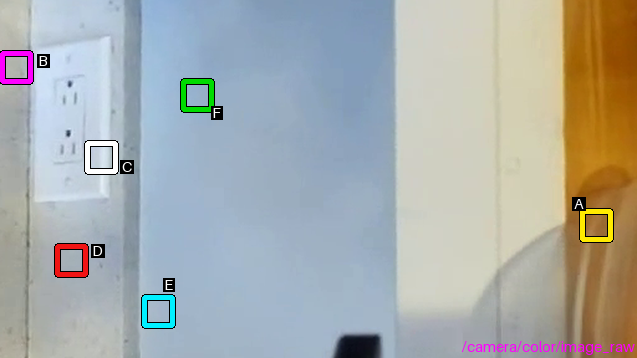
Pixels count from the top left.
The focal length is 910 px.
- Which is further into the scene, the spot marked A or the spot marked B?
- the spot marked B
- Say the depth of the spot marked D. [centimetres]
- about 74.6 centimetres
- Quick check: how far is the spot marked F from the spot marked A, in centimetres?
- about 51.6 centimetres
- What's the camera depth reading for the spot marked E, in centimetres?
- about 70.3 centimetres
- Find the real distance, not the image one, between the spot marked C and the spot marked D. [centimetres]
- about 8.5 centimetres
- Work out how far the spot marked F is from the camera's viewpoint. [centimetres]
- about 70.5 centimetres
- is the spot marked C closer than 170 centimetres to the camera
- yes
